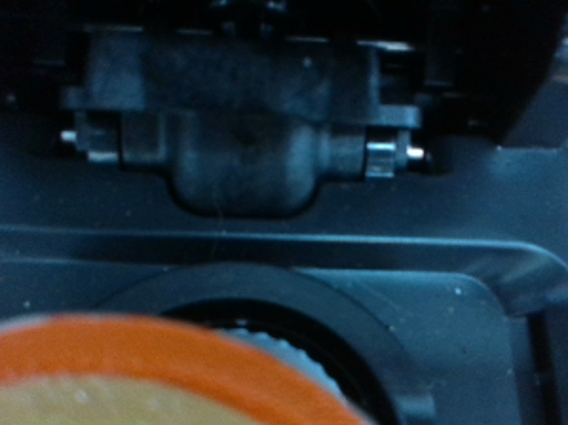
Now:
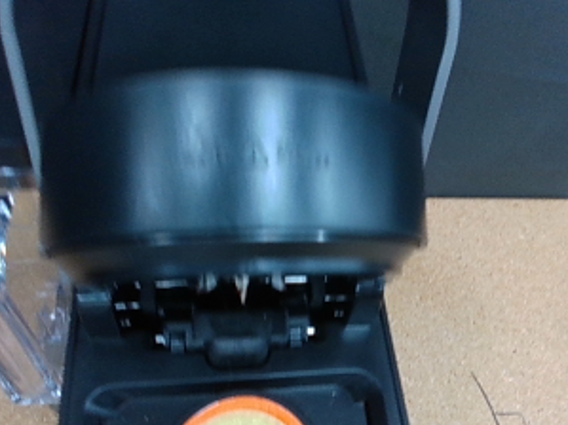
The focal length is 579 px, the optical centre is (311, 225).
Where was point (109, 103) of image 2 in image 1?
out of view
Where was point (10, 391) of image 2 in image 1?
out of view
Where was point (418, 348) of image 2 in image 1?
hidden
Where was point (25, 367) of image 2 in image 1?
out of view
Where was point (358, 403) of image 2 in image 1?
[514, 317]
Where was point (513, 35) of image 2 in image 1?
out of view
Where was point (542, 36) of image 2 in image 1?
out of view
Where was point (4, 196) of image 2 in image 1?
out of view
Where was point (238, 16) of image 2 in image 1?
out of view
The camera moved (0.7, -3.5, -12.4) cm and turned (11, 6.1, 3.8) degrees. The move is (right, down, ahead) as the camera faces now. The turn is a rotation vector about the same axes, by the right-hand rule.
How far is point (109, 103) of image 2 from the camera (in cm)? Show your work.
Same point in image 1: out of view, so can't triangulate
Estimated depth ≈ 12.5 cm
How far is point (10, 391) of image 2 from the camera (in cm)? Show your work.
Same point in image 1: out of view, so can't triangulate
Estimated depth ≈ 29.8 cm
